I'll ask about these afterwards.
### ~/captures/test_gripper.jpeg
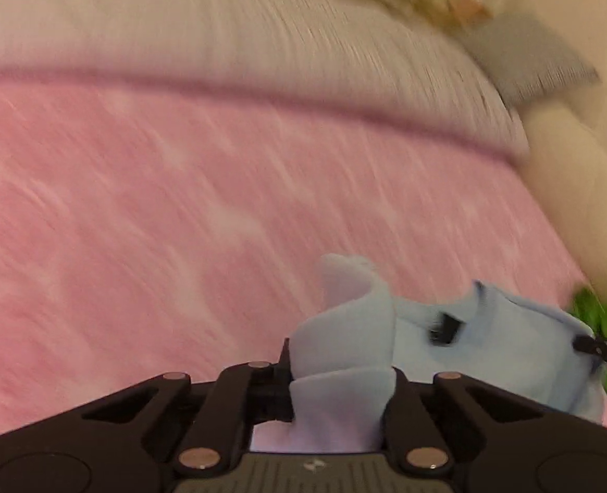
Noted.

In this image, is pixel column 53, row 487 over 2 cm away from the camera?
yes
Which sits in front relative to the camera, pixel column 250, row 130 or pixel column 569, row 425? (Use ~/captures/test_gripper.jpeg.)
pixel column 569, row 425
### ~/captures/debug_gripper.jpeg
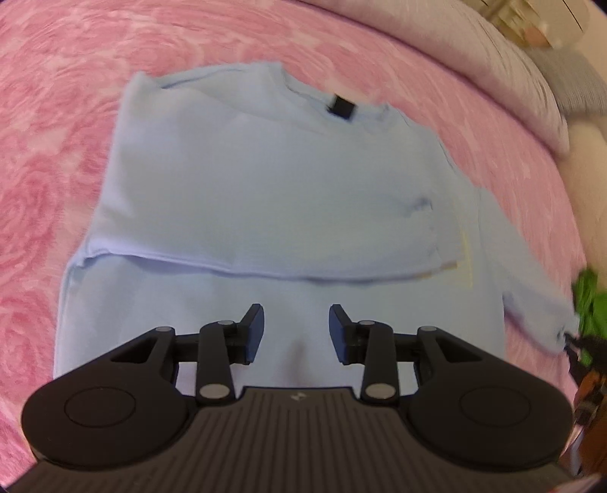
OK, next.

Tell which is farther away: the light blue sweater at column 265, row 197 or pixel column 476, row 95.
pixel column 476, row 95
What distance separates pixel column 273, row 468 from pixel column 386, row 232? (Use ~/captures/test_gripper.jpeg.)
54.9 cm
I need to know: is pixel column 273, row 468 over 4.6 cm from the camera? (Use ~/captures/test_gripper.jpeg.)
yes
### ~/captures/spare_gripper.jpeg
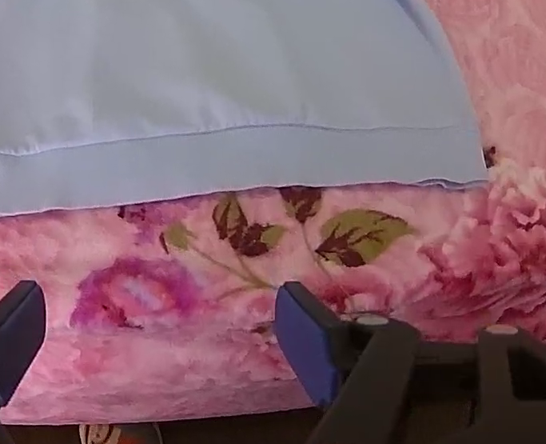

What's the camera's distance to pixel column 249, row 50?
51.6 cm
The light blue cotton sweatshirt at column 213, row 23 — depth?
52.7 cm
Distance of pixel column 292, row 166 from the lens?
47.7 cm
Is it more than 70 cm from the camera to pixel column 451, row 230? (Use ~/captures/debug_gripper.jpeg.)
no
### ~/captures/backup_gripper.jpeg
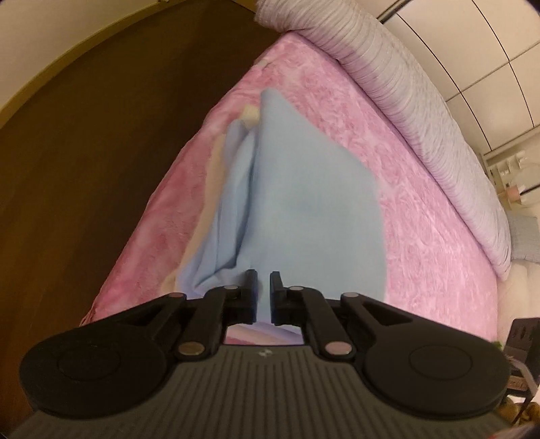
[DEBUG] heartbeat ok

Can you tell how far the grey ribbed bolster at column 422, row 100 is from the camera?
61.4 cm
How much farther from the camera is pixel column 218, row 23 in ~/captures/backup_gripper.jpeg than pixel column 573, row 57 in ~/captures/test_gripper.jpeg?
20.6 cm
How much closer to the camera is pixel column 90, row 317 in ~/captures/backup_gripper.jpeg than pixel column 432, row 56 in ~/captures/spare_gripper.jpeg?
36.1 cm
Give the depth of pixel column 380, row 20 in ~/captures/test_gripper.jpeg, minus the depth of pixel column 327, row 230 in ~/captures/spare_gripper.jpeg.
43.7 cm
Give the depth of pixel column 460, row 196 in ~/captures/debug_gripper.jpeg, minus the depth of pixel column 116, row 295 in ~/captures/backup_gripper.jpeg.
14.7 cm
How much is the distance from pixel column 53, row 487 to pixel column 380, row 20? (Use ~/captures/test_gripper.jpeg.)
109.4 cm
